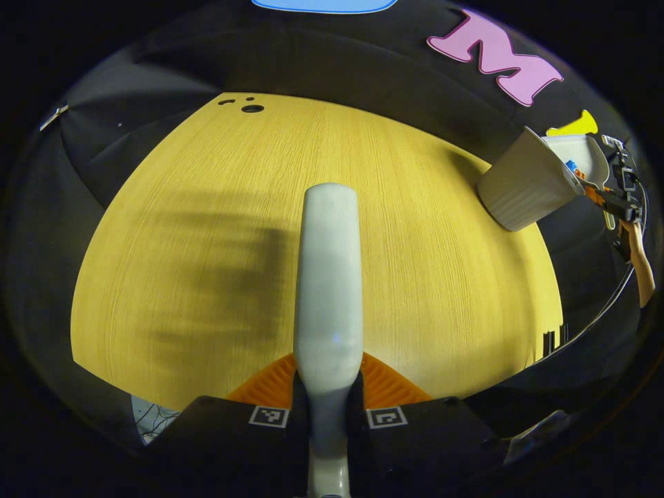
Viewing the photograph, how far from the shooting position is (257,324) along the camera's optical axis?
0.693 feet

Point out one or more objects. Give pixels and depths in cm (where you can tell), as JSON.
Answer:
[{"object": "wooden desktop", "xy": [194, 241], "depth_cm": 23.3}, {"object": "cable", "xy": [602, 312]}, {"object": "dustpan", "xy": [582, 155]}, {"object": "white broom handle", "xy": [327, 277], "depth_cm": 12.0}, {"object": "bin", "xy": [522, 187]}]

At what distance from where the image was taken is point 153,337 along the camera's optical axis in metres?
0.165

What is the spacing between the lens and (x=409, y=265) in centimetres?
30.3

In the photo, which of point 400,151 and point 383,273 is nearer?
point 383,273

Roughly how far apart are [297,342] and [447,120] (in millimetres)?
714

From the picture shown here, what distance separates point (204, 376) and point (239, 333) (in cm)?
7.1

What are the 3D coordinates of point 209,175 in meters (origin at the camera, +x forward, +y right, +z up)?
(0.285, -0.187, 0.130)

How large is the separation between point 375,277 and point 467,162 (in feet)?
1.938

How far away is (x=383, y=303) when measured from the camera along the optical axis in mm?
263

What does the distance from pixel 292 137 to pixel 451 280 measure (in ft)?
1.338

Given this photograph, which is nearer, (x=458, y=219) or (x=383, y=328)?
(x=383, y=328)

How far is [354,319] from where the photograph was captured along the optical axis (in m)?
0.113

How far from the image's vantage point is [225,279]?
0.736 ft

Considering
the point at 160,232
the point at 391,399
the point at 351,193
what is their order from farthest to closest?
the point at 160,232, the point at 351,193, the point at 391,399

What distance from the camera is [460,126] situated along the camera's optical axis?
49.0cm

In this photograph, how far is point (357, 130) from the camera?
0.456 m

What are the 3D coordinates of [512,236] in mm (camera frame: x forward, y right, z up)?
(442, 480, 41)
